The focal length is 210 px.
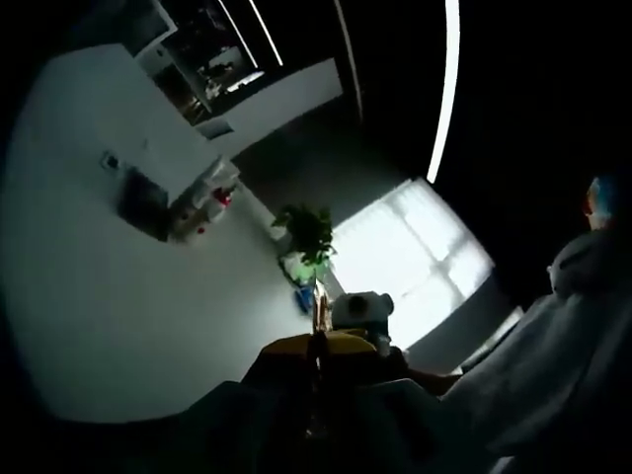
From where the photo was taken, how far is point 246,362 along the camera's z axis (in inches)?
12.77

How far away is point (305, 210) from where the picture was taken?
1.202 m

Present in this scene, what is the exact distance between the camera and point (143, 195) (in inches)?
11.72

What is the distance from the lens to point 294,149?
333.4 centimetres

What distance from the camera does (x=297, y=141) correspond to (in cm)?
339.0

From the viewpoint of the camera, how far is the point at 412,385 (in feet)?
0.178

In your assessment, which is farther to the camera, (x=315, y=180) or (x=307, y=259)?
(x=315, y=180)

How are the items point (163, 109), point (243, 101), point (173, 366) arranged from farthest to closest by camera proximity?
point (243, 101)
point (163, 109)
point (173, 366)

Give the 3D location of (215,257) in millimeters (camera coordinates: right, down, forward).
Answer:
(-259, 51, 477)

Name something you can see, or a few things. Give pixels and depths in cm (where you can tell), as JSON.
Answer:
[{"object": "plant", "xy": [306, 237], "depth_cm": 115.9}, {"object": "bright window", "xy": [416, 258]}]

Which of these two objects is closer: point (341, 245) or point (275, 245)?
point (275, 245)

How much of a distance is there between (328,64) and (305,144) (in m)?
1.447

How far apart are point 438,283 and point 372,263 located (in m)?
0.885

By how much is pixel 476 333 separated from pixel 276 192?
11.328ft

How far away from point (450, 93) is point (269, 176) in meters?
2.825

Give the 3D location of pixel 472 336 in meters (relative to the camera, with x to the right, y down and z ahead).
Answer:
(1.853, 1.204, 1.825)

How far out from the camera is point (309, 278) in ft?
4.107

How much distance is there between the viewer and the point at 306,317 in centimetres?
85.9
